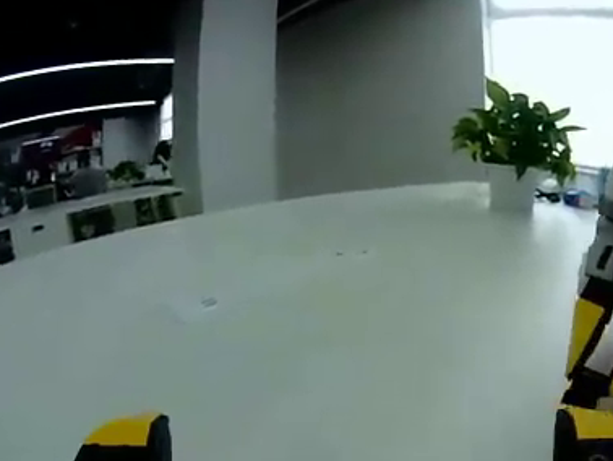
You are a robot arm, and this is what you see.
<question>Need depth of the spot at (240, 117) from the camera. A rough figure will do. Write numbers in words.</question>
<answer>Two hundred sixty-six centimetres.</answer>
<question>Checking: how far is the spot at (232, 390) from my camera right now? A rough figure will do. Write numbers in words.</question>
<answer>Twenty centimetres.</answer>
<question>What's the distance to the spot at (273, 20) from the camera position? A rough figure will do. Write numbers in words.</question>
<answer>Two hundred sixty-two centimetres.</answer>
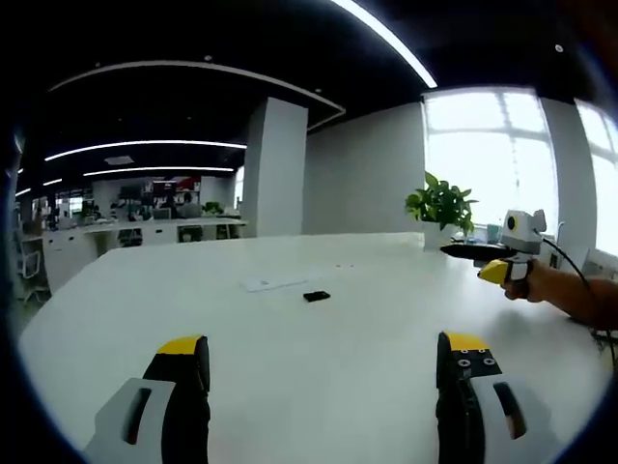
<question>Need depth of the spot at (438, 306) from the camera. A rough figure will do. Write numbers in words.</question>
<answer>Twenty-nine centimetres.</answer>
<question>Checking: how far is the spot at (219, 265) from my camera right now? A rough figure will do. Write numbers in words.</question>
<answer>Forty-six centimetres.</answer>
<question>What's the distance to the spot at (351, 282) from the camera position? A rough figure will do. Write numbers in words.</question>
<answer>Forty-one centimetres.</answer>
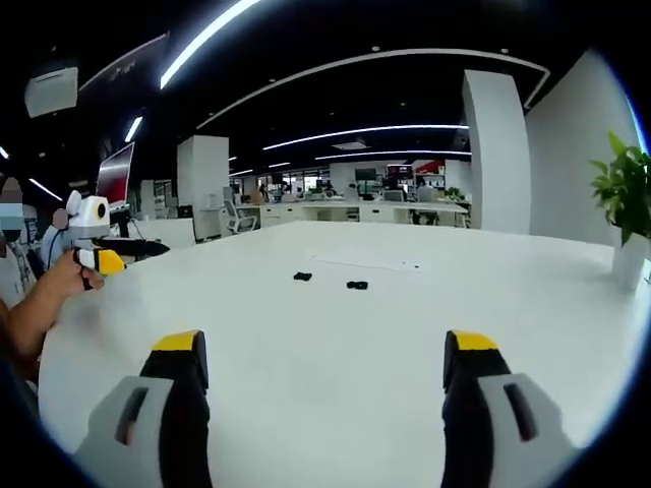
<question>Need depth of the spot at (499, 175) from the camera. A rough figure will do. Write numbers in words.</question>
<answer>One hundred seventy-four centimetres.</answer>
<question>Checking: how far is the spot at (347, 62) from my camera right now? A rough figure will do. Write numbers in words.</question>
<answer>Two hundred eight centimetres.</answer>
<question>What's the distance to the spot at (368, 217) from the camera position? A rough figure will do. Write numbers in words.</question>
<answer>Two hundred thirty-three centimetres.</answer>
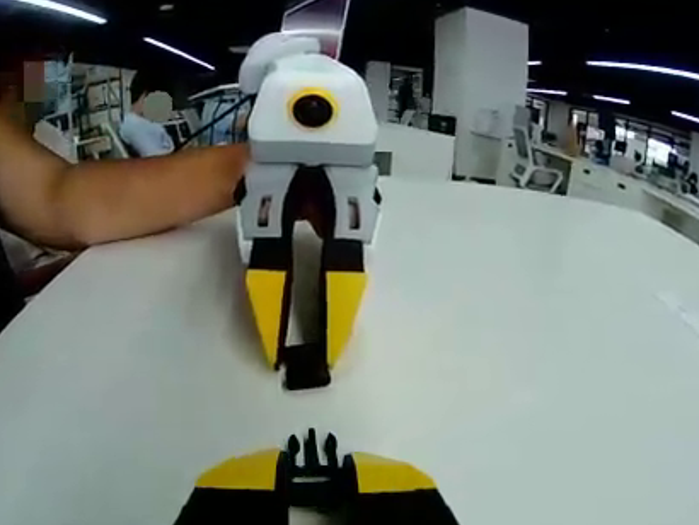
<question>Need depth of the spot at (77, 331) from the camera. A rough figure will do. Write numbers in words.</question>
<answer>Eighteen centimetres.</answer>
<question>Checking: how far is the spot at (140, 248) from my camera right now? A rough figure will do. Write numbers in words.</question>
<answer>Thirty centimetres.</answer>
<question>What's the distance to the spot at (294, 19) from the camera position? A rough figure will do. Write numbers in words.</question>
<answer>Eighty centimetres.</answer>
